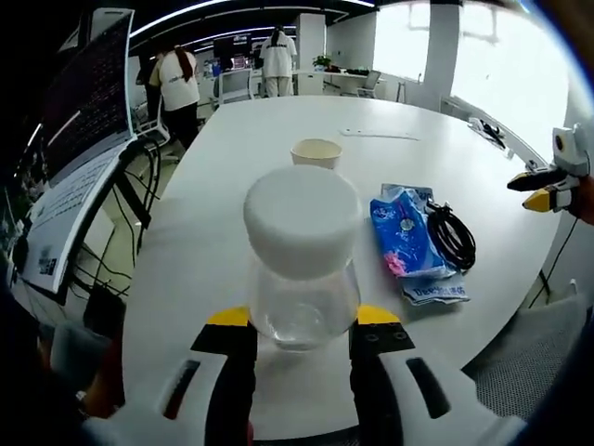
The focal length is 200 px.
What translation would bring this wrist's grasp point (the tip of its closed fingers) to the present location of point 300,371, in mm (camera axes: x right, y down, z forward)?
(0, 94, 25)

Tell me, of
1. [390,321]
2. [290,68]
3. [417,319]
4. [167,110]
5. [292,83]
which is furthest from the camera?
[292,83]

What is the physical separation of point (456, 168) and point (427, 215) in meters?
0.321

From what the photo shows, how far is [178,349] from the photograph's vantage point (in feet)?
0.490

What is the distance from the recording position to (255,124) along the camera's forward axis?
57.0cm

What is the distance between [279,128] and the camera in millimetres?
530

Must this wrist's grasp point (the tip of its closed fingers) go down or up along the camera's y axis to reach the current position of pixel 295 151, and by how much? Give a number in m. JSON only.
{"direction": "up", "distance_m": 0.152}

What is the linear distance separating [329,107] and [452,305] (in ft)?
2.647

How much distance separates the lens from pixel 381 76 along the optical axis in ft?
9.666

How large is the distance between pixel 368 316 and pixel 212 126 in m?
0.723

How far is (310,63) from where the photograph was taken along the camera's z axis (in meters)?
4.143

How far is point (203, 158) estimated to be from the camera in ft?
1.383

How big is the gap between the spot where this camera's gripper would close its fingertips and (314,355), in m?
0.090

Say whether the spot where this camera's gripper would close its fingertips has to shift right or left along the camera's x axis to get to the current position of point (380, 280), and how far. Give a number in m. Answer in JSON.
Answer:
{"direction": "right", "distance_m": 0.096}

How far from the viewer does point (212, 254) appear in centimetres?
24.0

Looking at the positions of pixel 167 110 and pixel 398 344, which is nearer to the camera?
pixel 398 344

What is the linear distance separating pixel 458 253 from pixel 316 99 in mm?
894

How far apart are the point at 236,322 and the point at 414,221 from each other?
0.242 metres

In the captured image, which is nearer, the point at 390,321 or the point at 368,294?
the point at 390,321

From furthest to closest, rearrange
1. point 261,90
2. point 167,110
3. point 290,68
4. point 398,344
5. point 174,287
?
1. point 261,90
2. point 290,68
3. point 167,110
4. point 174,287
5. point 398,344

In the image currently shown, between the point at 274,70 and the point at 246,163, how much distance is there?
2.496m

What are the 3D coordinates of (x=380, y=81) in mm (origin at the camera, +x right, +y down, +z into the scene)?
(1342, -2410, 2545)

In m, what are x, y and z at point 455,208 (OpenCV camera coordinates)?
(0.306, -0.026, 0.307)

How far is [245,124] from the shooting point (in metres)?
0.574

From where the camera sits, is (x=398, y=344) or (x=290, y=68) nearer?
(x=398, y=344)

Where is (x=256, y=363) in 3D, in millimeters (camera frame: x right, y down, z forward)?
(-46, 140, 152)

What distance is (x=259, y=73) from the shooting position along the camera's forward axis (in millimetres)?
2172
